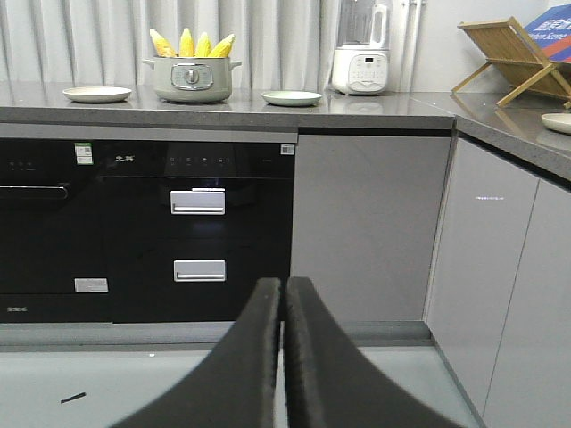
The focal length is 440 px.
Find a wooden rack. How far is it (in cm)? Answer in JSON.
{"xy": [508, 48], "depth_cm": 151.1}
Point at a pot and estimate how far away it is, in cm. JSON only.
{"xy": [183, 79], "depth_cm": 129.0}
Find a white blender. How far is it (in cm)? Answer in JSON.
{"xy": [361, 53], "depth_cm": 161.3}
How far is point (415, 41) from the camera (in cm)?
178.3
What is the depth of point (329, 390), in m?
0.068
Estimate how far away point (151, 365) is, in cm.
145.3
